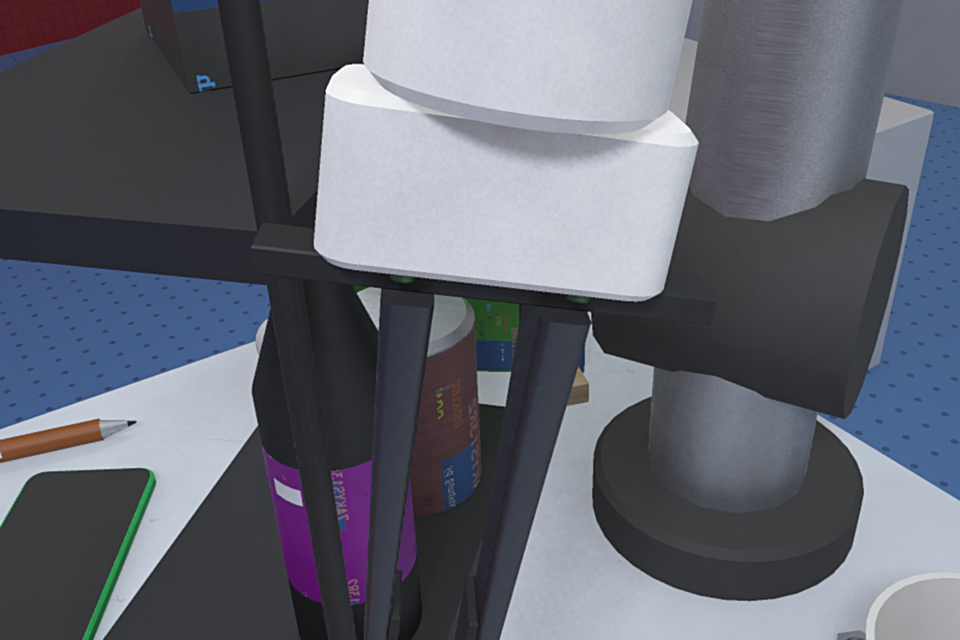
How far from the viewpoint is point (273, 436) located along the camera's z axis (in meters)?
0.377

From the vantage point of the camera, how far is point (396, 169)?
0.558 feet

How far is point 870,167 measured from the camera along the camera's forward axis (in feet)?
4.762

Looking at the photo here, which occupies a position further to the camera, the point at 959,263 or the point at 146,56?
the point at 959,263

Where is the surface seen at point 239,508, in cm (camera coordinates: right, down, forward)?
(-13.3, 10.4, 53.0)

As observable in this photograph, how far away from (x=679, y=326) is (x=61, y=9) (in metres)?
3.991

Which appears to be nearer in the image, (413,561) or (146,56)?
(146,56)

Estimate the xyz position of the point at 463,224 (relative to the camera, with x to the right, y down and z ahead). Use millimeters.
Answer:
(-3, -17, 175)

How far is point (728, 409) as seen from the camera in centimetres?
45.5

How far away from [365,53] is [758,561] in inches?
14.46

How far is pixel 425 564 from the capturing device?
0.490 meters

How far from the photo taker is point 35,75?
351 mm

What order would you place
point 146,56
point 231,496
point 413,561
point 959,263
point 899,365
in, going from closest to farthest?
point 146,56 < point 413,561 < point 231,496 < point 899,365 < point 959,263

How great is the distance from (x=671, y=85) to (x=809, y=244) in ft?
0.826

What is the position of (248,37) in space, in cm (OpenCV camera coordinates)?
(-4.9, -6.0, 20.3)

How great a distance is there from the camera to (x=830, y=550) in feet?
1.559

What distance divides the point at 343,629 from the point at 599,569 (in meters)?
0.232

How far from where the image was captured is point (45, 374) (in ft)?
5.914

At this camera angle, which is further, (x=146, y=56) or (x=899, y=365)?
(x=899, y=365)

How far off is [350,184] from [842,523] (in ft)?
1.276

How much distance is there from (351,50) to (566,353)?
0.194 meters

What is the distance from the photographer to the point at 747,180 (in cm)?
40.9

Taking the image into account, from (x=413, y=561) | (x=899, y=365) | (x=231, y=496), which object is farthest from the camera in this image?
(x=899, y=365)
